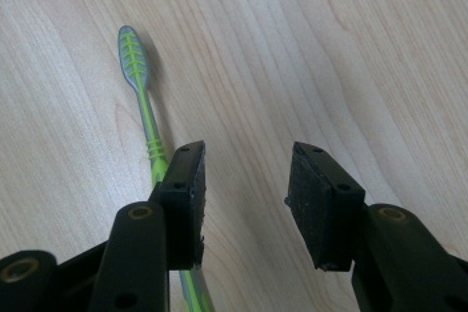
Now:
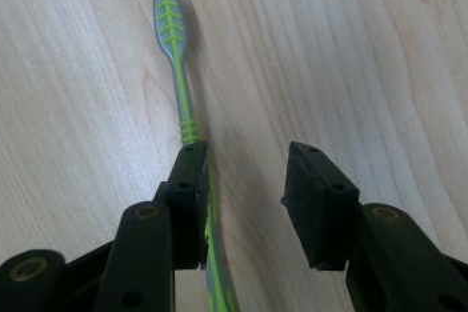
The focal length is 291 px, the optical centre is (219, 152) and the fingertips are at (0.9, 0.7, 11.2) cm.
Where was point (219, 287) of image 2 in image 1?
[194, 295]
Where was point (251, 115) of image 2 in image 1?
[211, 133]
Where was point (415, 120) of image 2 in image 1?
[354, 126]
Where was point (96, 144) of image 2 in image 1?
[75, 169]
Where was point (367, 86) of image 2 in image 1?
[308, 100]
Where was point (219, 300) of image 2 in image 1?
[195, 307]
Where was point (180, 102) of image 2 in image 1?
[145, 124]
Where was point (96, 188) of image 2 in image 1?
[75, 210]
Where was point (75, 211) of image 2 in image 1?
[56, 233]
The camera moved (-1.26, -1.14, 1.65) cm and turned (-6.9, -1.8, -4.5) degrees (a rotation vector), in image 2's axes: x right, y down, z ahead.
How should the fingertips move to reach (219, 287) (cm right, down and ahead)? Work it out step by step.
Match in image 1: (194, 295)
Lens distortion: small
Corrected for the turn = (194, 295) rotated by (6.9, 1.8, 4.5) degrees = (195, 252)
Parallax in y = 252 − 287 = -35 px
Pixels from centre = 252 − 152 = 100 px
Depth = (focal length × move down − pixels from centre × move ahead) ÷ parallax = (291 × (-1.14) − 100 × 1.65) ÷ (-35) = (-331.74 − 165) ÷ (-35) = -496.74 ÷ (-35) = 14.2 cm
Right of the camera = (x − centre x) × depth ÷ focal length = (219 − 219) × 14.2 ÷ 291 = 0.0 cm
Down from the camera = (y − centre y) × depth ÷ focal length = (287 − 152) × 14.2 ÷ 291 = 6.6 cm
Offset = (right, down, depth) − fingertips = (0.0, 6.6, 14.2) − (0.9, 0.7, 11.2) = (-0.9, 5.9, 3.0) cm
Between the fingers? no
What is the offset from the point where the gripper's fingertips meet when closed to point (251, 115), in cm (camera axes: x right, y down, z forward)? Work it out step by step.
Match in image 1: (211, 133)
Lens distortion: small
Corrected for the turn = (211, 133) rotated by (6.9, 1.8, 4.5) degrees = (223, 97)
Parallax in x = 223 − 251 = -28 px
Pixels from centre = 223 − 219 = 4 px
Depth = (focal length × move right − pixels from centre × move ahead) ÷ parallax = (291 × (-1.26) − 4 × 1.65) ÷ (-28) = (-366.66 − 6.6) ÷ (-28) = -373.26 ÷ (-28) = 13.3 cm
Right of the camera = (x − centre x) × depth ÷ focal length = (251 − 219) × 13.3 ÷ 291 = 1.5 cm
Down from the camera = (y − centre y) × depth ÷ focal length = (115 − 152) × 13.3 ÷ 291 = -1.7 cm
Offset = (right, down, depth) − fingertips = (1.5, -1.7, 13.3) − (0.9, 0.7, 11.2) = (0.6, -2.4, 2.1) cm
Between the fingers? no
